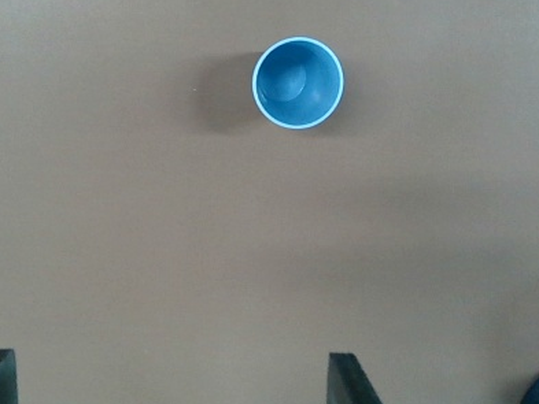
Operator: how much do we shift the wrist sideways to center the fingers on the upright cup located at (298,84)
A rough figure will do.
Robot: 10 centimeters right.
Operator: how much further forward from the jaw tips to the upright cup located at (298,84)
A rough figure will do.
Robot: 40 centimeters.
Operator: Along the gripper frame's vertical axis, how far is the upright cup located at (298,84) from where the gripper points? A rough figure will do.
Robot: 11 centimeters up.
